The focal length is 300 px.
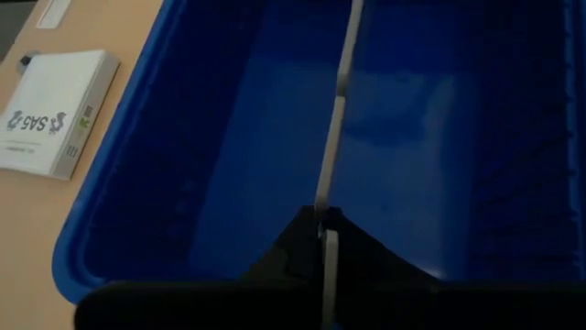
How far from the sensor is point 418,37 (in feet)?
1.543

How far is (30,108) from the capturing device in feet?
2.081

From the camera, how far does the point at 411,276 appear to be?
0.198ft

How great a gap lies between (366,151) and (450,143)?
0.379 ft

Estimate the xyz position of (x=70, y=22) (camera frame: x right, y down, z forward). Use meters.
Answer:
(-0.568, -0.368, 0.742)

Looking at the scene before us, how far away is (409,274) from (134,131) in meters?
0.311

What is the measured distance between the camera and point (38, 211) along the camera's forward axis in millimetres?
569

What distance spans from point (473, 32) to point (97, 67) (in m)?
0.710

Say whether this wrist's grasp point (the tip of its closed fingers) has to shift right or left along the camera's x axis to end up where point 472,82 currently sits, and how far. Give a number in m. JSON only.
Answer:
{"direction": "right", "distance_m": 0.248}

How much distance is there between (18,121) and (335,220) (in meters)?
0.818

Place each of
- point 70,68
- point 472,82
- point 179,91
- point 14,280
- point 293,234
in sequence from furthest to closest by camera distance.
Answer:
1. point 70,68
2. point 14,280
3. point 472,82
4. point 179,91
5. point 293,234

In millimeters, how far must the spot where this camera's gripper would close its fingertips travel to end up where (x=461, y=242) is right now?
331

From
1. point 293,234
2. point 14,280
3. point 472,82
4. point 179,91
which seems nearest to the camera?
point 293,234

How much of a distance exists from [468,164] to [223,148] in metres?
0.353

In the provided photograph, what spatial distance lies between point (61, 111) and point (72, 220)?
465 millimetres

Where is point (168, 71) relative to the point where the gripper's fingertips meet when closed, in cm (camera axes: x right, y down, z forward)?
(-15.4, -12.7, 22.3)

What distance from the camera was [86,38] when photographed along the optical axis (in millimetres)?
699

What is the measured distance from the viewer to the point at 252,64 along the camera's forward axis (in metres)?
0.519

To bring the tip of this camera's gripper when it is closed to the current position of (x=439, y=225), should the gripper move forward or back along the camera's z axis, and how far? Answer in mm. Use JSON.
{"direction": "forward", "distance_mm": 269}

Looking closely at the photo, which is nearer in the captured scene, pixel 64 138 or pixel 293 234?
pixel 293 234

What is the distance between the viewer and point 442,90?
1.435 feet

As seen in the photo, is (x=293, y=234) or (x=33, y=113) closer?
(x=293, y=234)

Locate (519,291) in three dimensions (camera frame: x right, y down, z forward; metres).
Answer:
(0.027, 0.015, 0.035)

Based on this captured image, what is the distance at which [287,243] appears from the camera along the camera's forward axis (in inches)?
3.02

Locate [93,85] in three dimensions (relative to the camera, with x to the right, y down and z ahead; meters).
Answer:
(-0.418, -0.170, 0.608)

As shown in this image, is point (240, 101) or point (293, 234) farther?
point (240, 101)

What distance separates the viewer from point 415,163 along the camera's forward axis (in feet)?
1.349
